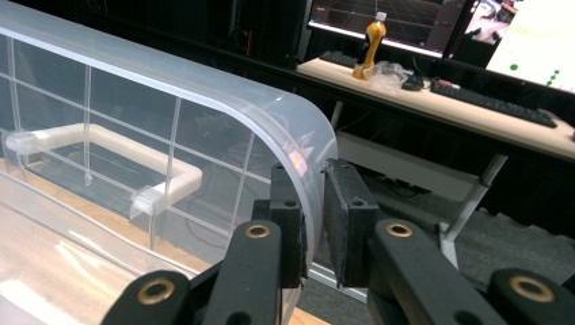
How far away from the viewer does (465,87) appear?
132.9cm

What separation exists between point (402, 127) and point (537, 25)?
73.9cm

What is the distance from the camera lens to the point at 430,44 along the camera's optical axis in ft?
4.037

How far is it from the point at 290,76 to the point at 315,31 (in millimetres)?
529

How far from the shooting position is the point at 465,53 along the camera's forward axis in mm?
1210

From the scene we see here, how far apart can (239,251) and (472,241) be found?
1.905 meters

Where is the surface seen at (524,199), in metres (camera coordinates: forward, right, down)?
(1.766, 1.432, 0.226)

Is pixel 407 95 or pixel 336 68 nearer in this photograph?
pixel 407 95

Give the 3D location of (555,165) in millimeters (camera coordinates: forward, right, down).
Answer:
(784, 719, 9)

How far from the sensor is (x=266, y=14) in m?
1.653

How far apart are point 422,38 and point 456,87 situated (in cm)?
25.0

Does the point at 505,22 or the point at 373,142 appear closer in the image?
the point at 505,22

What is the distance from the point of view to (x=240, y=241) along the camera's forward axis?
66mm

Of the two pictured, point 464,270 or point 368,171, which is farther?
point 368,171

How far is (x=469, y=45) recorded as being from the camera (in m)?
1.191

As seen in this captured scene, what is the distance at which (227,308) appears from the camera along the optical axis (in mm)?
49

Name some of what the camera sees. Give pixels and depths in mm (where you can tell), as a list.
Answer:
- desk (441, 102): 1024 mm
- lid (299, 156)
- bottle (372, 41): 1020 mm

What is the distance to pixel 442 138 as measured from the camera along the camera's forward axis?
5.634ft
